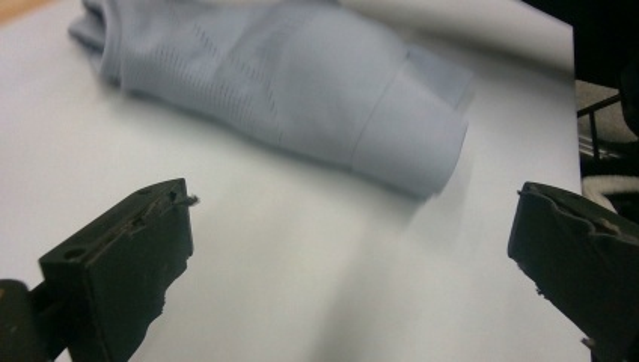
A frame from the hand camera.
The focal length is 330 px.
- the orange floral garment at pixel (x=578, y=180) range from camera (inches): Not in frame
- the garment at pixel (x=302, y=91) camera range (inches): 8.2
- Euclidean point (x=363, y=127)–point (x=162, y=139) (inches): 5.6
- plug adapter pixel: Plug adapter not found
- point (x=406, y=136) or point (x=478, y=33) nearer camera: point (x=406, y=136)
